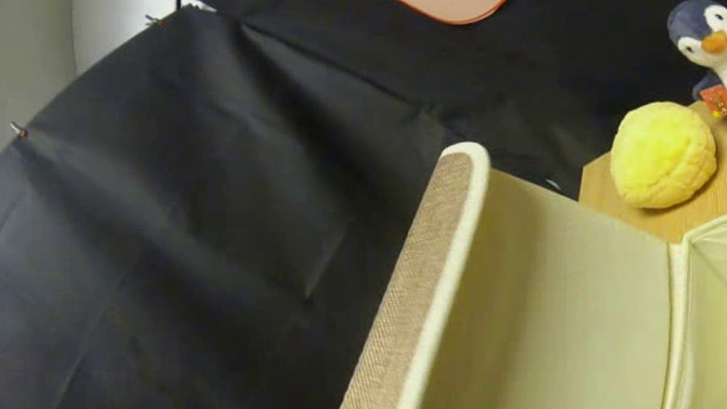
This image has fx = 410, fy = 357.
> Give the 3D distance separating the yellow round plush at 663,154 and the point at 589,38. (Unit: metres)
0.389 metres
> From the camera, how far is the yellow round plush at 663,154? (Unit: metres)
0.410 metres
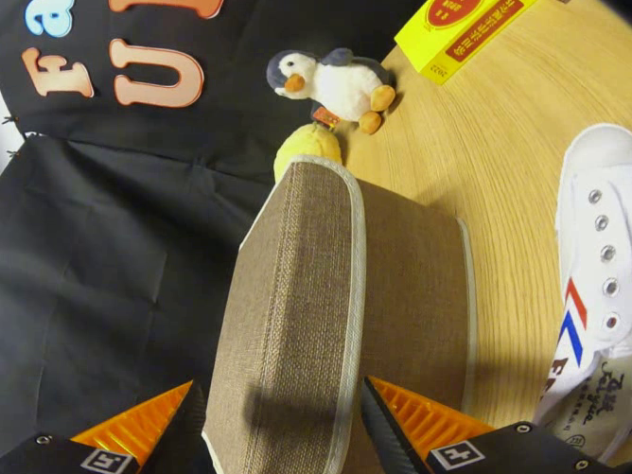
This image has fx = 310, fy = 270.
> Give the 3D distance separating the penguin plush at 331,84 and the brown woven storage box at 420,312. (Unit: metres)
0.423 metres
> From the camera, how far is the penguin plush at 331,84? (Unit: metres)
0.448 metres
